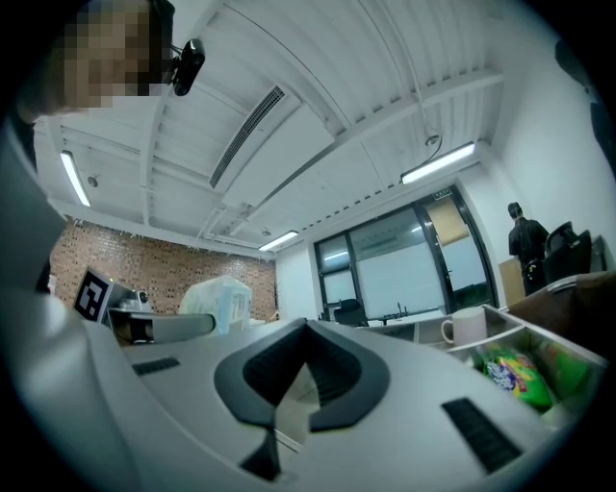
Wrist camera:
sensor-to-spot at 405,271 distance	243 centimetres
the spot at 358,202/the spot at 356,184 farther from lens	The spot at 358,202
distant one of the spot at 193,199, the spot at 402,257	The spot at 402,257
camera distance difference the spot at 423,241 vs the spot at 189,199	37 centimetres
range the spot at 405,271 to the spot at 423,241	66 centimetres
